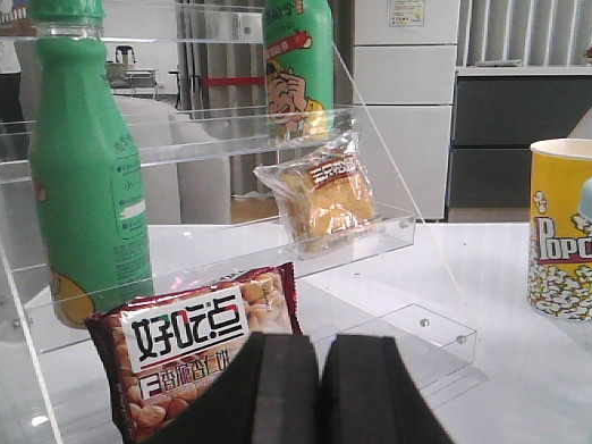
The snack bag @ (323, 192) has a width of 0.084 m.
